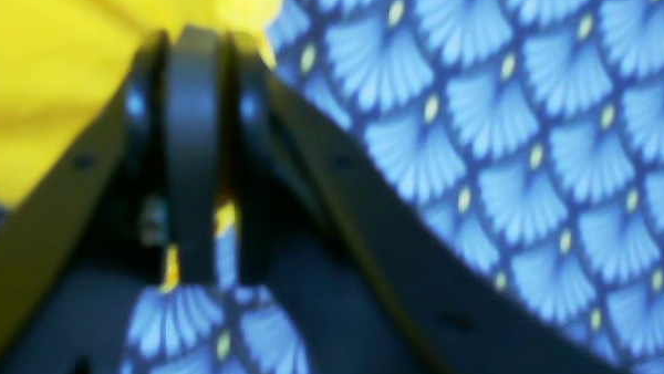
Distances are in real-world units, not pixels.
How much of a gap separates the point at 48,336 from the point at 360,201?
4.0 cm

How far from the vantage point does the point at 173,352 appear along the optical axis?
0.512 feet

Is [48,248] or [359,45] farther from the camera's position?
[359,45]

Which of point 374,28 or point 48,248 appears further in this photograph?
point 374,28

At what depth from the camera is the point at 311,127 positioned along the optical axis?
9.1cm

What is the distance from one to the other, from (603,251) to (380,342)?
0.16m

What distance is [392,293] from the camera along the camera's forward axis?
6.5 centimetres

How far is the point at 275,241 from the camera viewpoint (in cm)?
9.5

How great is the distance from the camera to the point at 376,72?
0.16 m

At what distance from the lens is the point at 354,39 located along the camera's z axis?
15.5cm

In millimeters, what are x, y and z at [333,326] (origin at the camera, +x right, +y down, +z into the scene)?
(0, 17, 81)

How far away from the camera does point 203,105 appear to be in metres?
0.09

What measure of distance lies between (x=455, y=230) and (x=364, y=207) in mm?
111

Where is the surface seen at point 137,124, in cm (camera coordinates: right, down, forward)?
(-2.9, -0.9, 8.6)

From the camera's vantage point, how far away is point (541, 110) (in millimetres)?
185

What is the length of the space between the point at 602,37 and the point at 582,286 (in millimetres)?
76

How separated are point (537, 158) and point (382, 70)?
0.06m

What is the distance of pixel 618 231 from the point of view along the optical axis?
20.7 centimetres

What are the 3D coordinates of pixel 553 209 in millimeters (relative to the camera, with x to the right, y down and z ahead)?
(64, 6, 196)

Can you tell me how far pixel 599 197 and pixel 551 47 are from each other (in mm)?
50
